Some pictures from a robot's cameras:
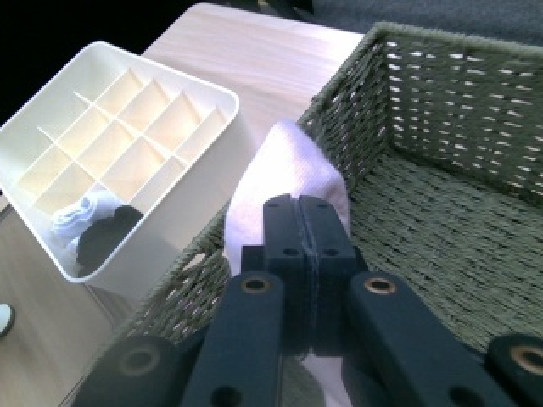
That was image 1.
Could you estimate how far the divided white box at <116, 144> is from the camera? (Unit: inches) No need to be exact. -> around 16in
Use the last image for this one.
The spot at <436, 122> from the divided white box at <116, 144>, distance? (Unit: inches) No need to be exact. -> around 13in
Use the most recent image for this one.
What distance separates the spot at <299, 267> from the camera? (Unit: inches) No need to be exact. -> around 3in
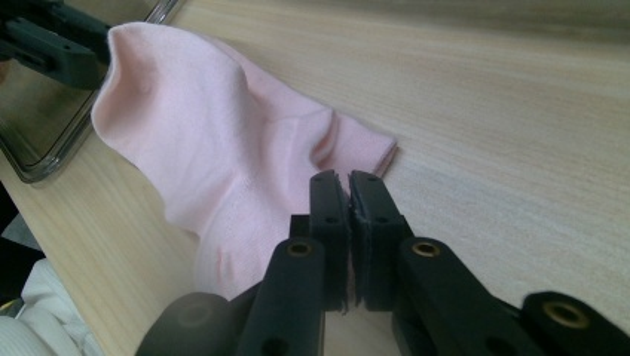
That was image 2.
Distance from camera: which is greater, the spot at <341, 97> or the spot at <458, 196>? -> the spot at <341, 97>
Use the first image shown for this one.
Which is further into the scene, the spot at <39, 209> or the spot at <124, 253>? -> the spot at <39, 209>
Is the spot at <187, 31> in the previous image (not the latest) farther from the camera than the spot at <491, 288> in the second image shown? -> yes
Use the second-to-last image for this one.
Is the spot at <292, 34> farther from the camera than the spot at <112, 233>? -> yes
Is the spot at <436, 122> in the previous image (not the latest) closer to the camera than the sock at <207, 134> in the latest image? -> no
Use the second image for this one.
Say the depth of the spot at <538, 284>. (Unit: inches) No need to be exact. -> around 4in
